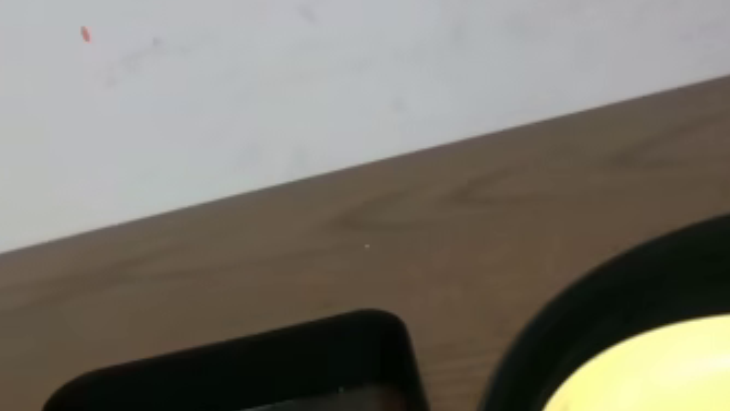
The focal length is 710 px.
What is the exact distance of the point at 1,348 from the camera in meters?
0.466

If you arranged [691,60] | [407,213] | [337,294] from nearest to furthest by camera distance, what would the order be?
[337,294] → [407,213] → [691,60]

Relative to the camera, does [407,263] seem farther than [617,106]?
No

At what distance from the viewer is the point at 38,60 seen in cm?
53.8

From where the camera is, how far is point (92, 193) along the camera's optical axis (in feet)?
1.932

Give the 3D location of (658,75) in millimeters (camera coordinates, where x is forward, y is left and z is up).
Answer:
(599, -223, 98)

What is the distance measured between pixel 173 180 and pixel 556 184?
0.989 feet

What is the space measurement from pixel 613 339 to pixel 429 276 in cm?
11.8

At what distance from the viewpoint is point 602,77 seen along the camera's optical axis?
594mm

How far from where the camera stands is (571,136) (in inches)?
22.40

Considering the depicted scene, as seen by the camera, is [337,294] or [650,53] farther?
[650,53]

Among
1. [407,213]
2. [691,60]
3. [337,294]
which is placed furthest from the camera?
[691,60]

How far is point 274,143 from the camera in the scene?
23.09 inches

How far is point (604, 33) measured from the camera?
1.903ft

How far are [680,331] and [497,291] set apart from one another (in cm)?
10.6

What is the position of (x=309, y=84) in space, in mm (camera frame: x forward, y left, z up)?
(570, 46, 94)

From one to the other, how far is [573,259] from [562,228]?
35 millimetres

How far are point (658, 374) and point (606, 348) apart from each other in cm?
3.6

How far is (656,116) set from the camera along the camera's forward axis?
22.36 inches

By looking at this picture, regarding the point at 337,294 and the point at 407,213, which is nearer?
the point at 337,294

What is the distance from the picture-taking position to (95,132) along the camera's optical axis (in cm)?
56.7

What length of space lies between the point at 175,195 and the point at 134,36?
13.5 cm

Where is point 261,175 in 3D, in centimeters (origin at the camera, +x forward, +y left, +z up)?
(59.8, 8.9, 2.4)
